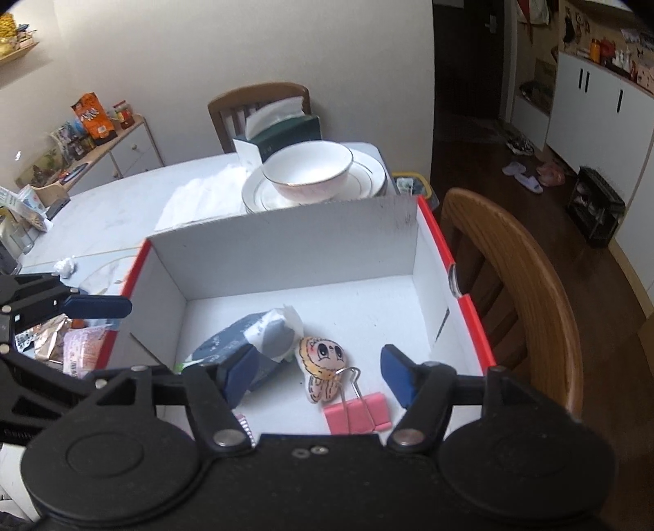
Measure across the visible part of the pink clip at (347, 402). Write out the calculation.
True size ~ 4.9 cm
Opposite edges: (323, 409), (383, 394)
Apparent size = sqrt((383 - 323)**2 + (409 - 394)**2) = 62 px
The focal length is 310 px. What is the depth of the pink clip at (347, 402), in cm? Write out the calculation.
Distance = focal length * true size / apparent size = 310 * 4.9 / 62 = 24.5 cm
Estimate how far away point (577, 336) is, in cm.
21.9
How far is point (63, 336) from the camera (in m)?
0.313
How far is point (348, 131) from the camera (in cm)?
120.9
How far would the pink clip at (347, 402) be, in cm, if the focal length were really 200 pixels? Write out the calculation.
Distance = focal length * true size / apparent size = 200 * 4.9 / 62 = 15.8 cm
